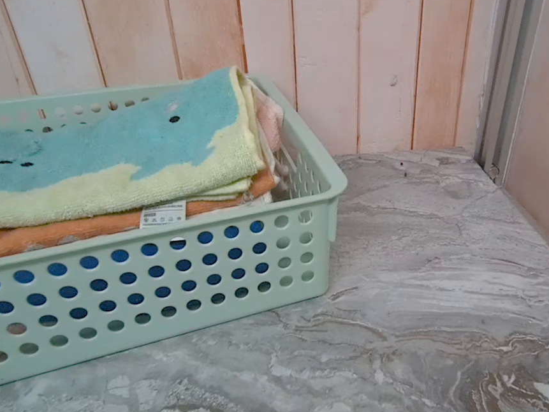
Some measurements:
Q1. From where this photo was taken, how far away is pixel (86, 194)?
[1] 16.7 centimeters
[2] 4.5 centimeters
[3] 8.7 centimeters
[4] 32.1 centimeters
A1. 4

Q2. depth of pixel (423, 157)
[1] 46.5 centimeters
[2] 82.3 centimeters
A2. 1

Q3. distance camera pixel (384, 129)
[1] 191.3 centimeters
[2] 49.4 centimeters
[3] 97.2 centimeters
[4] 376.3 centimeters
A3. 2

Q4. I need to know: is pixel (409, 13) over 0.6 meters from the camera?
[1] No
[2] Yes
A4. 1

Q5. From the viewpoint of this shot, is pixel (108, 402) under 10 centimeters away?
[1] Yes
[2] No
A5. 2

